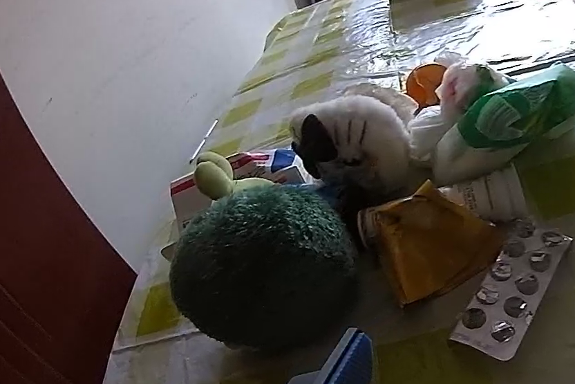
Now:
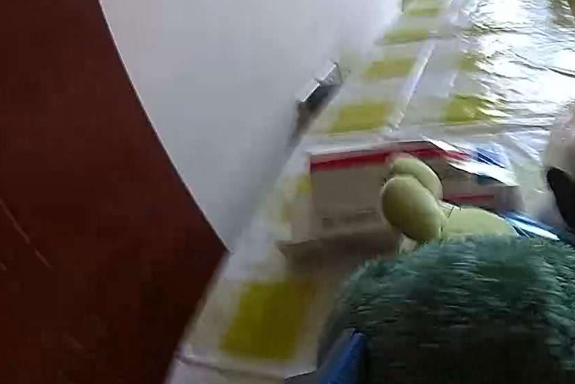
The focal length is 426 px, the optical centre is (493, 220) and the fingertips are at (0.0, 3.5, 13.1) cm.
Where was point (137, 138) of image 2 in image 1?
[66, 210]
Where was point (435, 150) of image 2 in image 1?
[248, 158]
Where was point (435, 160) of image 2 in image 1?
[248, 164]
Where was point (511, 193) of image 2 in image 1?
[292, 172]
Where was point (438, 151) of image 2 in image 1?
[250, 158]
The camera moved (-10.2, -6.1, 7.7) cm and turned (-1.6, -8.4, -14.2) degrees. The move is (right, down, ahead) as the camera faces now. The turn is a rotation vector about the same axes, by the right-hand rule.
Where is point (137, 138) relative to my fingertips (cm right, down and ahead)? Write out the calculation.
In image 1: (66, 210)
Lens distortion: too large to triangulate
Depth by eye ≈ 20.8 cm
Right of the camera ≈ -24.1 cm
Down from the camera ≈ -5.6 cm
From the fingertips = (right, down, depth) - fingertips = (-24.1, -5.6, 20.8) - (0.0, 3.5, 13.1) = (-24.1, -9.1, 7.7) cm
If I closed now, would that point be between the fingertips? no
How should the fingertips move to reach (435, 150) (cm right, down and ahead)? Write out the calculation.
In image 1: (248, 158)
Lens distortion: too large to triangulate
Depth by eye ≈ 25.0 cm
Right of the camera = (x - centre x) · depth / focal length = (435 - 493) · 25.0 / 426 = -3.4 cm
Down from the camera = (y - centre y) · depth / focal length = (150 - 220) · 25.0 / 426 = -4.1 cm
From the fingertips = (right, down, depth) - fingertips = (-3.4, -4.1, 25.0) - (0.0, 3.5, 13.1) = (-3.4, -7.6, 11.9) cm
If I closed now, would that point be between the fingertips? no
